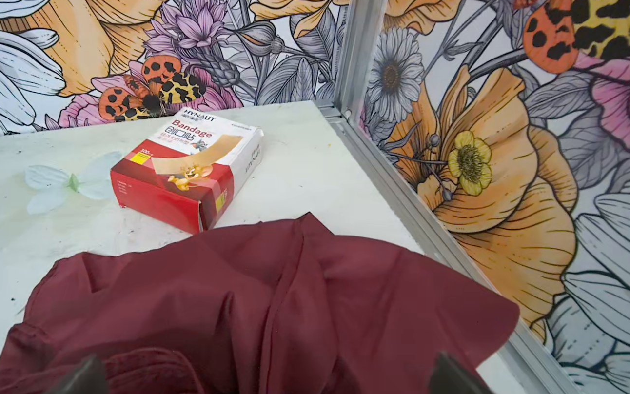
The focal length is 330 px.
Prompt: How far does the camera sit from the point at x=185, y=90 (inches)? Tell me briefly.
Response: The point at x=185, y=90 sits 18.2 in from the camera.

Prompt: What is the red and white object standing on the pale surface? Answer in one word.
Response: Box

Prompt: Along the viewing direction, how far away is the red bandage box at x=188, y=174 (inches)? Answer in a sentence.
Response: From where the picture was taken, the red bandage box at x=188, y=174 is about 11.9 in away.

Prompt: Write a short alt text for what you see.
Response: A crumpled maroon fabric and a bandage box lie on a pale surface surrounded by floral-patterned panels.

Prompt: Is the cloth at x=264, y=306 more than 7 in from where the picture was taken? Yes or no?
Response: No

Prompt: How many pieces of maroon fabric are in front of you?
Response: There is one piece of maroon fabric.

